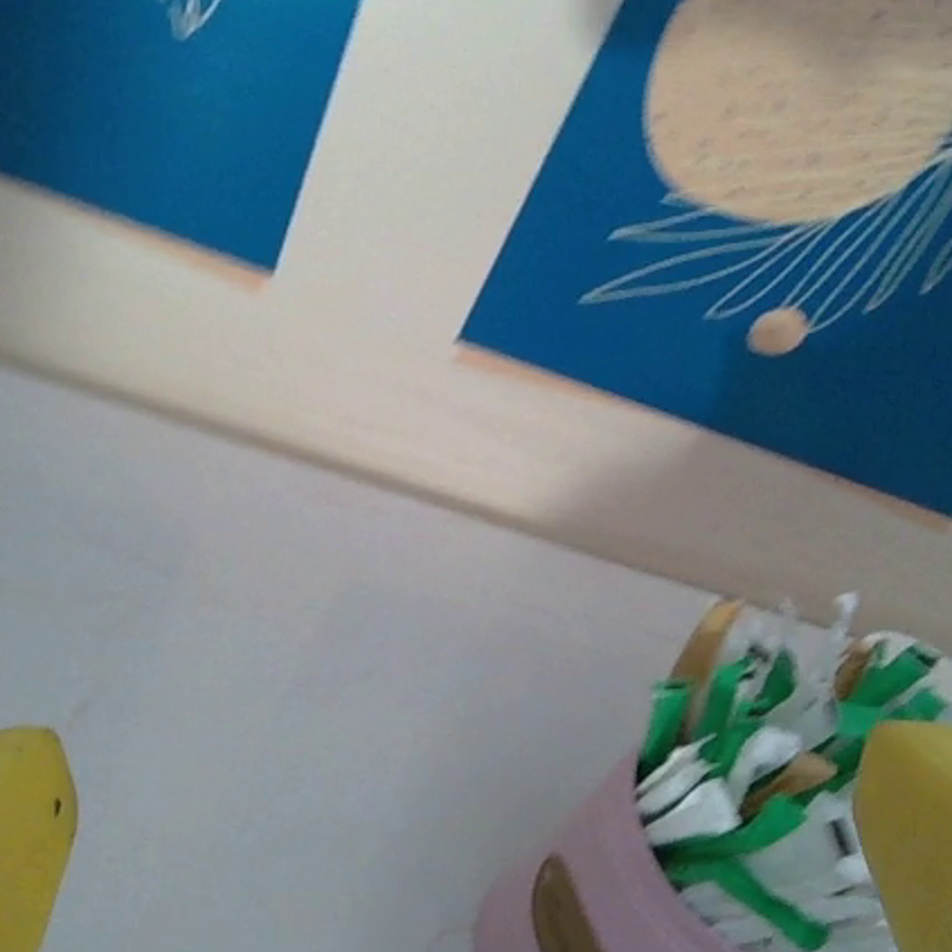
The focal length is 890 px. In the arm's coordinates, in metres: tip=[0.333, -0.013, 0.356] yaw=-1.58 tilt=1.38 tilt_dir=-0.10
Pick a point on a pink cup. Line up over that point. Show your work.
Pink cup: pixel (586, 912)
Where the gripper would land: below the image
Offset right in the image ≈ 0.154 m
Offset up in the image ≈ 0.108 m
Image right, in the arm's axes = (cos(yaw), sin(yaw)) = (cos(-1.58), sin(-1.58)) = (-0.009, -1.000)
Image up, in the arm's axes = (-sin(yaw), cos(yaw)) = (1.000, -0.009)
Move = offset right × image right + offset up × image up = 0.154 × (-0.009, -1.000) + 0.108 × (1.000, -0.009) = (0.107, -0.155) m
New position = tip + move = (0.333, -0.013) + (0.107, -0.155) = (0.440, -0.168) m
Length of the move = √(0.107² + (-0.155)²) = 0.188 m
Lined up already (within 0.02 m)? 0.188 ≥ 0.02, so no
